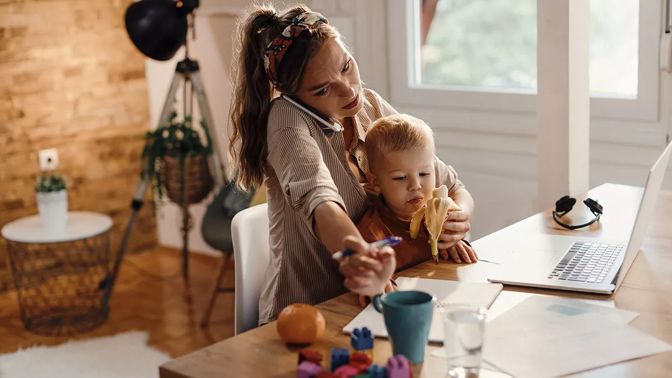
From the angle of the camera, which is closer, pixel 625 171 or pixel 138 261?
pixel 625 171

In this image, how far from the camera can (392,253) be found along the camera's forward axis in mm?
1053

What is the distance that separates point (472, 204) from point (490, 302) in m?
0.49

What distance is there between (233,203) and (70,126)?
1267mm

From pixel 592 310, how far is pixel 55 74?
332 centimetres

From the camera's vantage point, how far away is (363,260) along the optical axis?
104cm

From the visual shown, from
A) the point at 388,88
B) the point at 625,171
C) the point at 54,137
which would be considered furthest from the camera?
the point at 54,137

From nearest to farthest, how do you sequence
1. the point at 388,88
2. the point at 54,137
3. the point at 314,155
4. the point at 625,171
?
1. the point at 314,155
2. the point at 625,171
3. the point at 388,88
4. the point at 54,137

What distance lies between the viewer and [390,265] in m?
1.05

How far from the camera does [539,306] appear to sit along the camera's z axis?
1.28 metres

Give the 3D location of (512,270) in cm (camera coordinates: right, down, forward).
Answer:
(35, 16, 147)

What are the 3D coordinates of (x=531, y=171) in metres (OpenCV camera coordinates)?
(0.75, -0.07, 2.86)

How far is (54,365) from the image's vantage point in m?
2.89

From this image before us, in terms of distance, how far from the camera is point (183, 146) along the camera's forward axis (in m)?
3.44

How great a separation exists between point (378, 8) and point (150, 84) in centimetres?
169

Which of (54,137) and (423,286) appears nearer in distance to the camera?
(423,286)

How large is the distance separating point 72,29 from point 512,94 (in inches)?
93.2

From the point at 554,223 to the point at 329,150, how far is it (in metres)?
0.63

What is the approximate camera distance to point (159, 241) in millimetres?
4484

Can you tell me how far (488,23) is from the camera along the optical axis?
9.71 feet

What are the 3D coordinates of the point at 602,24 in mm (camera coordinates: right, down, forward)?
(950, -586, 2639)

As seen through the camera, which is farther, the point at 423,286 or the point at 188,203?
the point at 188,203

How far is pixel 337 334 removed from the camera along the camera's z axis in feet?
3.93
